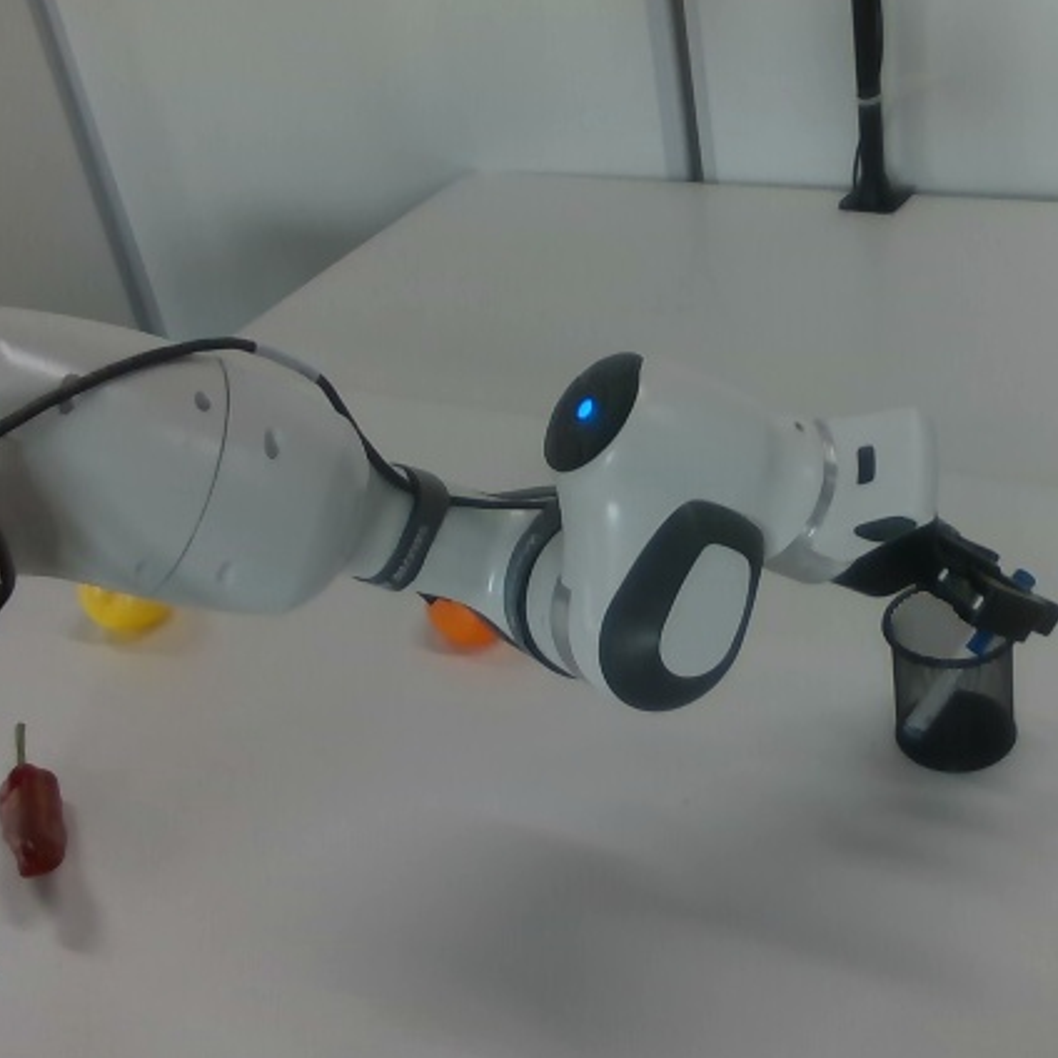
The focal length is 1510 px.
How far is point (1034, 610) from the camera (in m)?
0.886
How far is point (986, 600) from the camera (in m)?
0.859
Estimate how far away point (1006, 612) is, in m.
0.873
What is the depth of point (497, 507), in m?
0.841
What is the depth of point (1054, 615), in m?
0.925
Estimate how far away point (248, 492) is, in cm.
61.8
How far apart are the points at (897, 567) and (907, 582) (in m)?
0.016
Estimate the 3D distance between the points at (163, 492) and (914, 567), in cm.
43.2
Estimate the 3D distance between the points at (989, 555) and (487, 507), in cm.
34.9
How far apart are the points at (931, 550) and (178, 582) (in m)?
0.429
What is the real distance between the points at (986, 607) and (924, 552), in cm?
4.7
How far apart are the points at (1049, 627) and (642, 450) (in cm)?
32.6
